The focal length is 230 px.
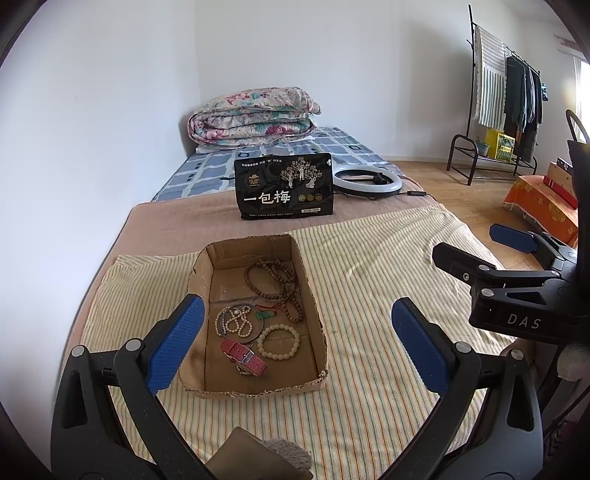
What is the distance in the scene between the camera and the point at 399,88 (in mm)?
1499

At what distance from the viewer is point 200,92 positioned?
1.360 meters

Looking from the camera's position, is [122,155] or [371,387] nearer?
[371,387]

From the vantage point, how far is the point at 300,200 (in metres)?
0.549

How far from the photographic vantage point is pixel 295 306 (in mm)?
346

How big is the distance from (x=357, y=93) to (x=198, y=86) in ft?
4.038

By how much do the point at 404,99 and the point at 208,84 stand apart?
1606mm

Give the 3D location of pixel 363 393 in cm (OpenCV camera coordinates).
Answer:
(8.7, 20.8, 23.0)

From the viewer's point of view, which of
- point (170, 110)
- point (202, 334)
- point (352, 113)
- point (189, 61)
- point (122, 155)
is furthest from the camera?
point (352, 113)

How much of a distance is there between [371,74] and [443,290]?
177.5 centimetres

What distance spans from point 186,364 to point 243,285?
18.0 centimetres

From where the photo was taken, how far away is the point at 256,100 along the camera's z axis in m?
1.054

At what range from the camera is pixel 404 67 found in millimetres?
1375

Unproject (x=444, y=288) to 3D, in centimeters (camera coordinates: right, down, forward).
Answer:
(27.9, 10.6, 35.3)

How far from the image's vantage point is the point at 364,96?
1541 millimetres

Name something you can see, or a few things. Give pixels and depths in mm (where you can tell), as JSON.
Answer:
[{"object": "red-strapped watch", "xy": [243, 357], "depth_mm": 225}, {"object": "striped cloth", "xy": [387, 266], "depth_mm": 413}, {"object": "bed", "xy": [177, 221], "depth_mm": 575}, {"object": "clothes rack", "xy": [505, 92]}, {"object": "folded floral quilt", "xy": [254, 114], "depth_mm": 1120}, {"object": "ring light", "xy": [366, 180]}]

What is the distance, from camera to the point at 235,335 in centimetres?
30.7

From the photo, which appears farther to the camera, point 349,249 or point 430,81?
point 430,81
